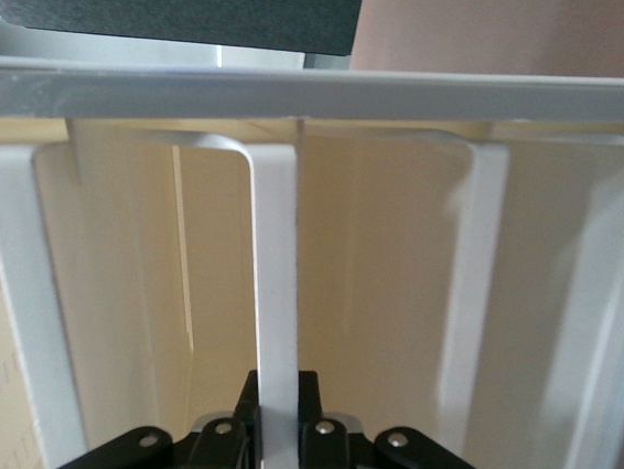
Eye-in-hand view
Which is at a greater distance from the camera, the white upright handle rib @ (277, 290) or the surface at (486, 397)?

The surface at (486, 397) lies farther out.

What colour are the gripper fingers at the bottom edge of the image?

Black, with silver screws.

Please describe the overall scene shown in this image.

The image is a close-up view of a pale plastic-looking structure with a horizontal rim and several upright ribs separating cream-coloured recessed panels. A robotic gripper enters from the bottom, with its fingers on either side of one rib. A dark, flat-edged object and a pinkish-brown surface are visible beyond the rim.

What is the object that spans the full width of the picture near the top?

It is a smooth, pale grey or white horizontal rim.

